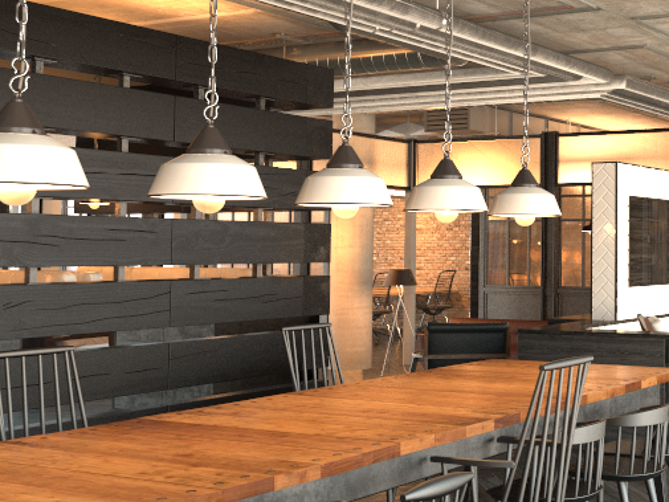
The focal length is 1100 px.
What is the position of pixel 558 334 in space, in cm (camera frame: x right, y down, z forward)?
(156, 60, 767)

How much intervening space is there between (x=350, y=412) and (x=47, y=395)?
9.60ft

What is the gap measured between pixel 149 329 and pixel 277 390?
1185 millimetres

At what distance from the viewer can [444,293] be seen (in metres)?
18.4

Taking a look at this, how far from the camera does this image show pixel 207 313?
7.57 metres

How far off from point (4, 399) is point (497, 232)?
8519 mm

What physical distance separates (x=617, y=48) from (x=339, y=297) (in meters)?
5.32

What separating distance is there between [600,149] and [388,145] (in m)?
2.63

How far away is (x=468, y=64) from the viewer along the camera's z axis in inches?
397

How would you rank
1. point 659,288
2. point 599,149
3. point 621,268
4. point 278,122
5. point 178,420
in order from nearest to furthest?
point 178,420 → point 278,122 → point 621,268 → point 659,288 → point 599,149

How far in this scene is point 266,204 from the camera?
7.97 m

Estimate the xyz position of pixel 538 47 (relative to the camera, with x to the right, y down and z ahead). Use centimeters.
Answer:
(137, -139, 737)

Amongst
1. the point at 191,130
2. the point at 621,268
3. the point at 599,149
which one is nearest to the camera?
the point at 191,130

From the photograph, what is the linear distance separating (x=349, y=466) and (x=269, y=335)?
470cm

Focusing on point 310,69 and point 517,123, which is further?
point 517,123

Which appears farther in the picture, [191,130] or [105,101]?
[191,130]

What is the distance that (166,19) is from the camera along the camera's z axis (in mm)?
8662

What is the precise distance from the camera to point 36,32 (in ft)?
21.6

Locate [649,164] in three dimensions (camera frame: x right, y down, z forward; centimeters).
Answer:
(340, -93, 1162)

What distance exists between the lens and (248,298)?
7.85m

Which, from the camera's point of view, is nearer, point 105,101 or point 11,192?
point 11,192

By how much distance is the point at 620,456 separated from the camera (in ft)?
16.1

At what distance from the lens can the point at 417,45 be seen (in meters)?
7.20
